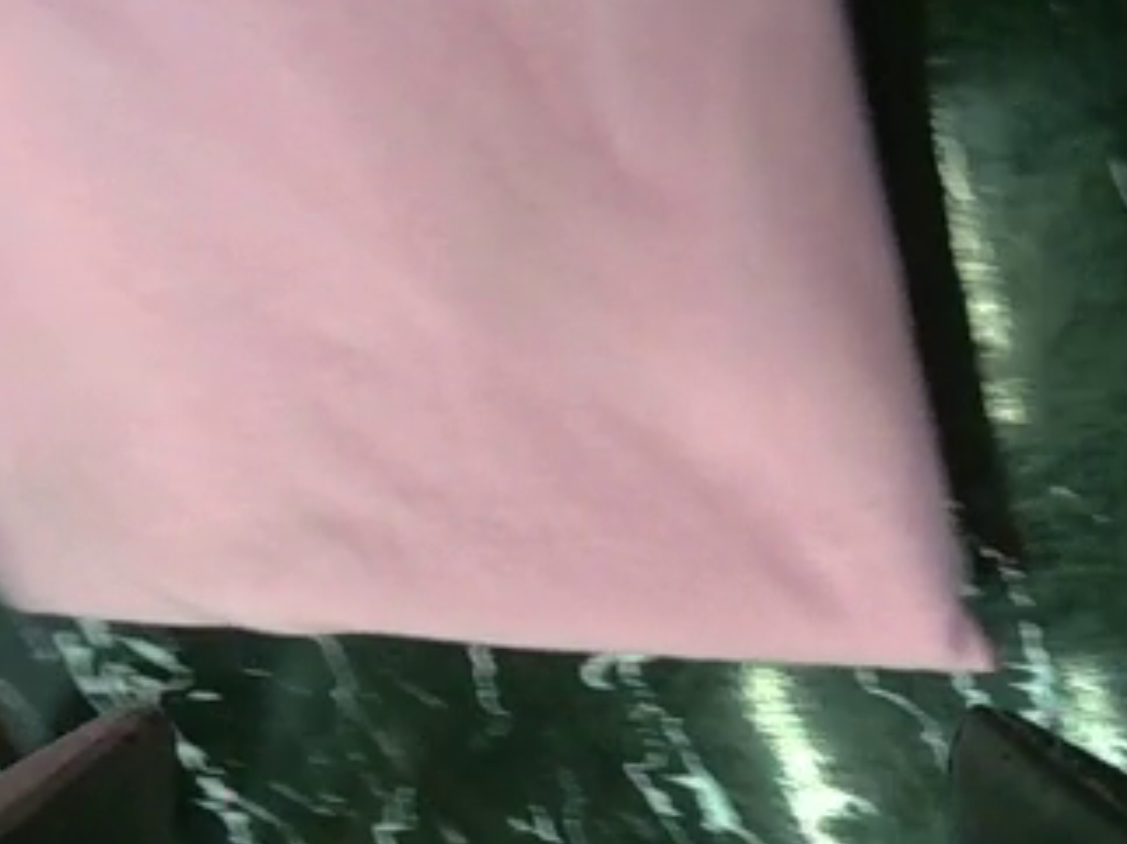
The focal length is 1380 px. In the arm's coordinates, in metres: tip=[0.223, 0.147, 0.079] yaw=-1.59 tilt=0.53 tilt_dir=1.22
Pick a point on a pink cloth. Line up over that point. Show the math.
Pink cloth: pixel (292, 138)
Where the gripper would land: (781, 446)
Gap right in the picture ≈ -0.079 m
Gap up in the picture ≈ 0.029 m
Picture right, in the arm's axes = (cos(yaw), sin(yaw)) = (cos(-1.59), sin(-1.59)) = (-0.019, -1.000)
Picture up, in the arm's axes = (-sin(yaw), cos(yaw)) = (1.000, -0.019)
Move = gap right * picture right + gap up * picture up = -0.079 * (-0.019, -1.000) + 0.029 * (1.000, -0.019) = (0.031, 0.078) m
Target = tip + move = (0.223, 0.147) + (0.031, 0.078) = (0.254, 0.225) m
Length of the move = sqrt(0.031^2 + 0.078^2) = 0.084 m
Lined up already (within 0.02 m)? 0.084 >= 0.02, so no
